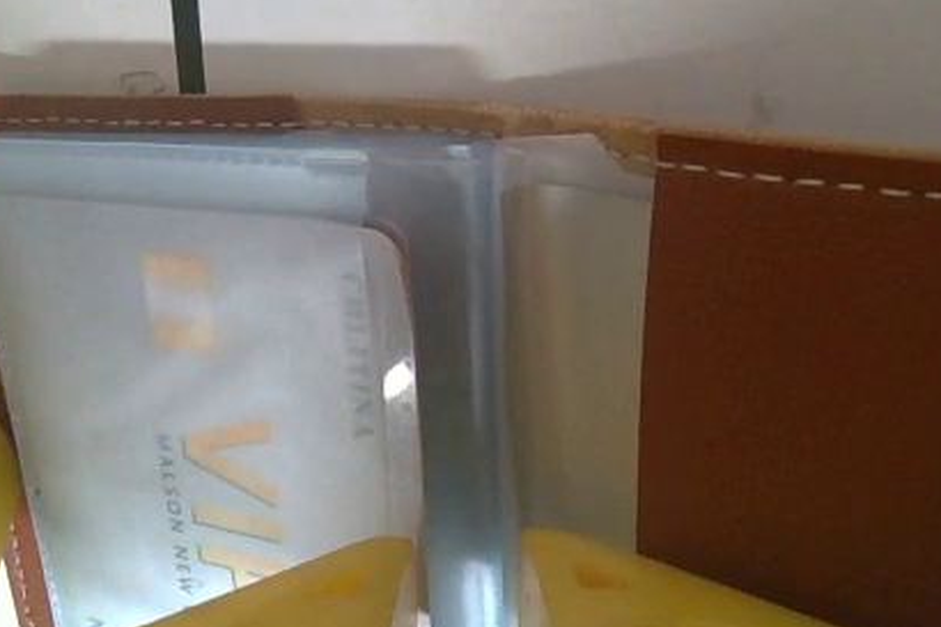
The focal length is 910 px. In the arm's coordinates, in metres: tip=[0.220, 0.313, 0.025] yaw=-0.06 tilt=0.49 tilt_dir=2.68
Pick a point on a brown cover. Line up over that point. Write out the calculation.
Brown cover: at (914, 375)
Going straight down, the gripper lands at: (484, 560)
Error right in the image ≈ 0.039 m
Error up in the image ≈ 0.024 m
Image right, in the arm's axes = (cos(yaw), sin(yaw)) = (cos(-0.06), sin(-0.06)) = (0.998, -0.060)
Image up, in the arm's axes = (-sin(yaw), cos(yaw)) = (0.060, 0.998)
Move = error right × image right + error up × image up = 0.039 × (0.998, -0.060) + 0.024 × (0.060, 0.998) = (0.040, 0.022) m
Target = tip + move = (0.220, 0.313) + (0.040, 0.022) = (0.260, 0.335) m
Length of the move = √(0.040² + 0.022²) = 0.046 m
Lined up before the move (within 0.02 m)? 0.046 ≥ 0.02, so no
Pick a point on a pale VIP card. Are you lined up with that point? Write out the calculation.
Pale VIP card: at (210, 389)
Going straight down, the gripper lands at: (484, 560)
Error right in the image ≈ -0.033 m
Error up in the image ≈ 0.014 m
Image right, in the arm's axes = (cos(yaw), sin(yaw)) = (cos(-0.06), sin(-0.06)) = (0.998, -0.060)
Image up, in the arm's axes = (-sin(yaw), cos(yaw)) = (0.060, 0.998)
Move = error right × image right + error up × image up = -0.033 × (0.998, -0.060) + 0.014 × (0.060, 0.998) = (-0.032, 0.016) m
Target = tip + move = (0.220, 0.313) + (-0.032, 0.016) = (0.188, 0.329) m
Length of the move = √((-0.032)² + 0.016²) = 0.036 m
Lined up (within 0.02 m)? 0.036 ≥ 0.02, so no
